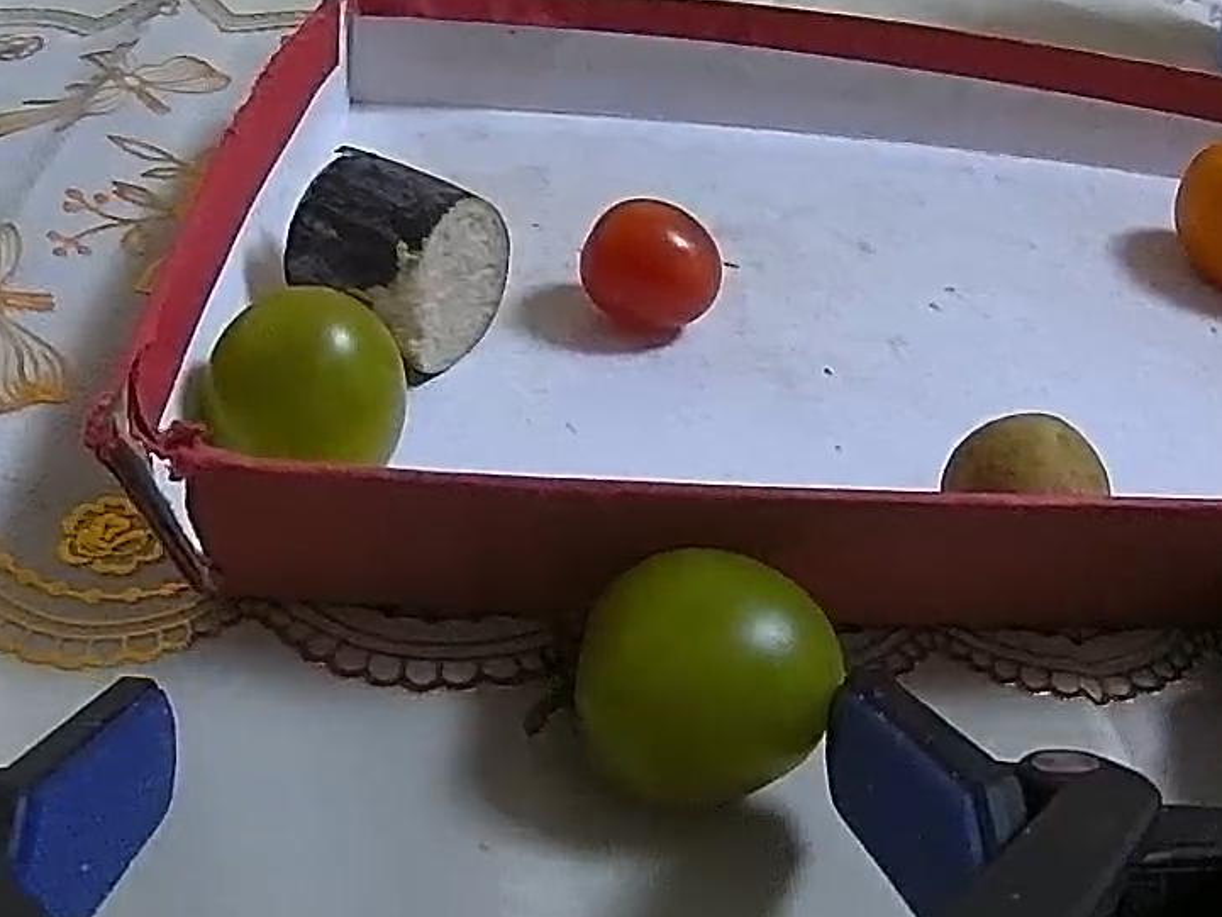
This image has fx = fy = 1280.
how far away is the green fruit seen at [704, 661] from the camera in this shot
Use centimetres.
14.8 centimeters
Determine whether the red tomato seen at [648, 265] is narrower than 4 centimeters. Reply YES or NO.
YES
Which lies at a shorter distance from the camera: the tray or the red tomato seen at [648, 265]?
the red tomato
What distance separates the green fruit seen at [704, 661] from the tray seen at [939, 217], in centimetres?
18.9 centimeters
